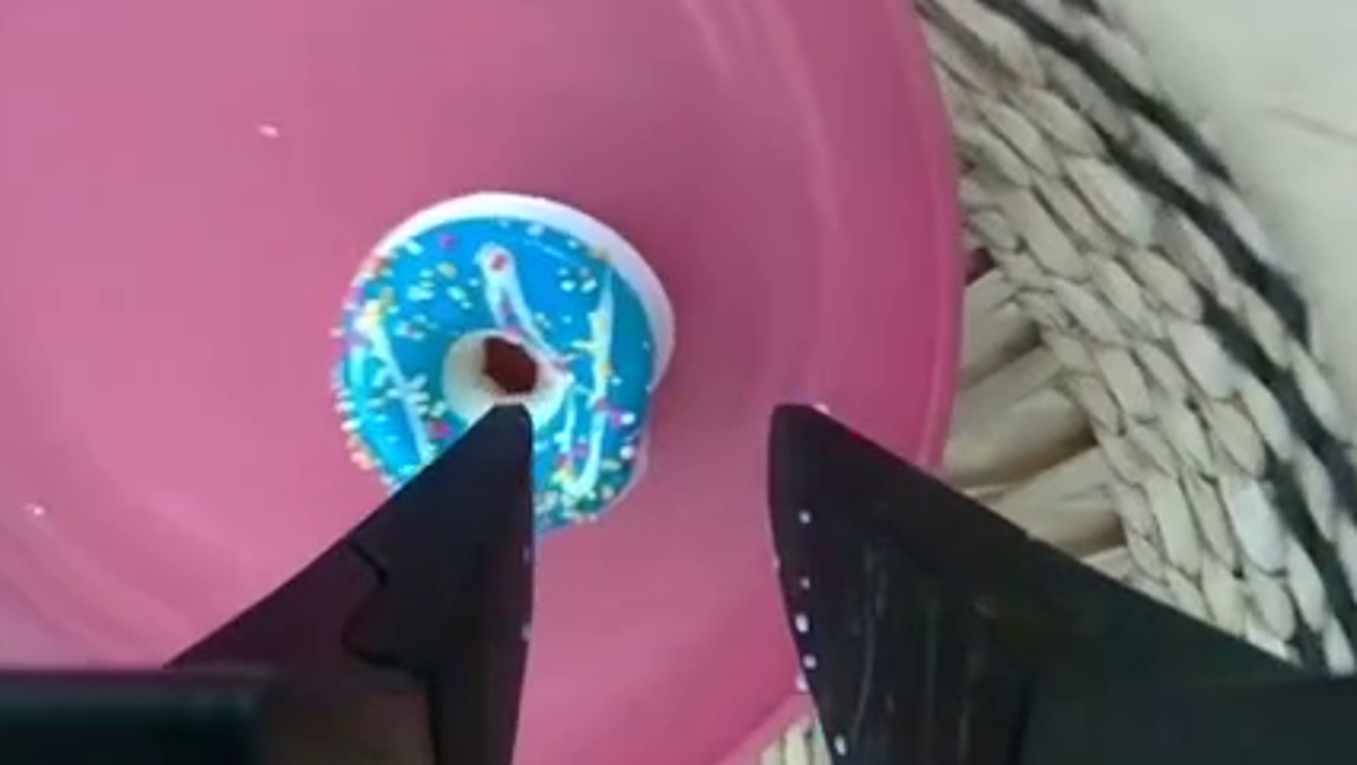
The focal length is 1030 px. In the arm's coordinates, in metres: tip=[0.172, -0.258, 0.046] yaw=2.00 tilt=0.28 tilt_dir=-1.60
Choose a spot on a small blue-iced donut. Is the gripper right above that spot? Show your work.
Small blue-iced donut: at (495, 358)
Spot straight below the gripper: (686, 373)
Offset right in the picture ≈ -0.027 m
Offset up in the picture ≈ 0.000 m
Picture right, in the arm's axes = (cos(yaw), sin(yaw)) = (cos(2.00), sin(2.00)) = (-0.416, 0.909)
Picture up, in the arm's axes = (-sin(yaw), cos(yaw)) = (-0.909, -0.416)
Move = offset right × picture right + offset up × picture up = -0.027 × (-0.416, 0.909) + 0.000 × (-0.909, -0.416) = (0.011, -0.025) m
Target = tip + move = (0.172, -0.258) + (0.011, -0.025) = (0.183, -0.283) m
Length of the move = √(0.011² + (-0.025)²) = 0.027 m
Lined up (within 0.02 m)? 0.027 ≥ 0.02, so no
